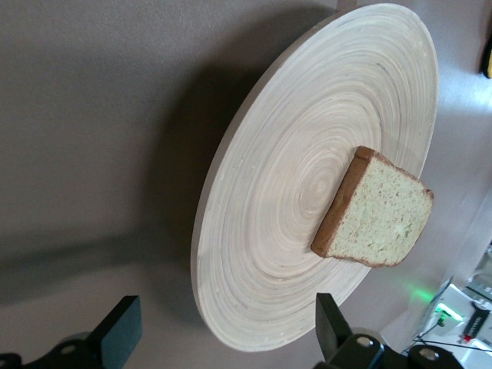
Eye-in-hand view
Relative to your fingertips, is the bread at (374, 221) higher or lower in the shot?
The bread at (374, 221) is higher in the shot.
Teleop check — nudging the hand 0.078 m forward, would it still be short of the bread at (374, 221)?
Yes.
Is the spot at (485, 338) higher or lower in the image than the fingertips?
In the image, the spot at (485, 338) appears lower than the fingertips.
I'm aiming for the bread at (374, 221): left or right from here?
With the gripper as reference, the bread at (374, 221) sits to the right.
